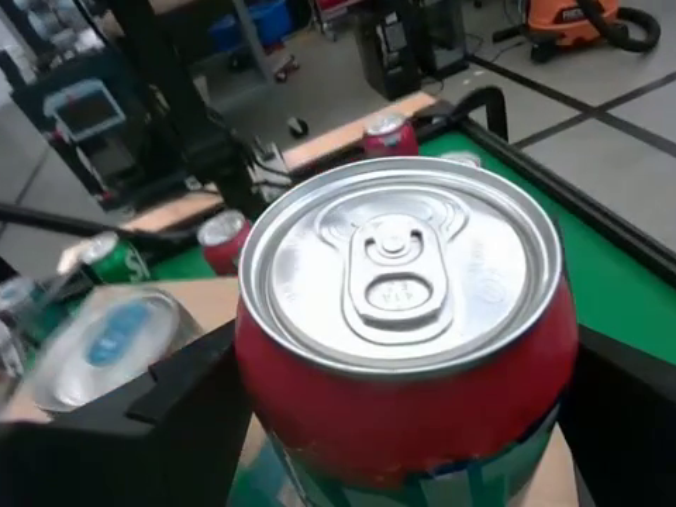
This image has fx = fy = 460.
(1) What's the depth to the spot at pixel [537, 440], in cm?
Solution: The depth is 7 centimetres.
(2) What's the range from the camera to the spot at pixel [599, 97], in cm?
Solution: Around 220 centimetres.
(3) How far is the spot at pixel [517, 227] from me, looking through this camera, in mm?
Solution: That's 79 millimetres.
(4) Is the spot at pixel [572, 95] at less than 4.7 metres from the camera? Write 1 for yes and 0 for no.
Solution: 1
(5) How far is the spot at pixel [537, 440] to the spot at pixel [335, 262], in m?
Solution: Estimated: 0.04 metres.
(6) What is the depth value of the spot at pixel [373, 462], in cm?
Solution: It's roughly 7 centimetres from the lens.
